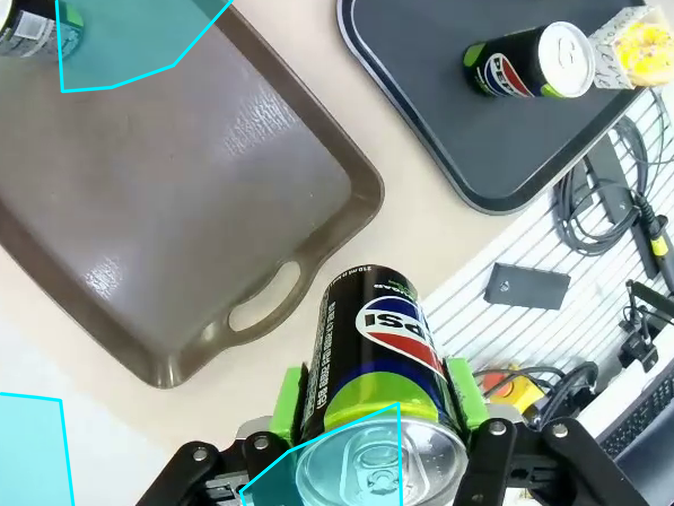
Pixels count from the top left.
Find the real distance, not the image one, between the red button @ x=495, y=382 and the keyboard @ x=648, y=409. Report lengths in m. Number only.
0.505
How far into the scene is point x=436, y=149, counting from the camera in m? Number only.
0.339
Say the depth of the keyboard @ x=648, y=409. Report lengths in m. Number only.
0.707
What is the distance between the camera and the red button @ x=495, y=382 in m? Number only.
0.610
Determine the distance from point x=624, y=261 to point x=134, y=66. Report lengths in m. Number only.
0.809
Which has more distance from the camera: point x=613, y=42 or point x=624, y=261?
point x=624, y=261
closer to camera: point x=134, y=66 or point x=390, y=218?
point x=134, y=66
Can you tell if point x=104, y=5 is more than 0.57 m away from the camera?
nope
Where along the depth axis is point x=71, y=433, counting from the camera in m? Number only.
0.390
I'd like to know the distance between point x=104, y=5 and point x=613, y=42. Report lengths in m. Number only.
0.451
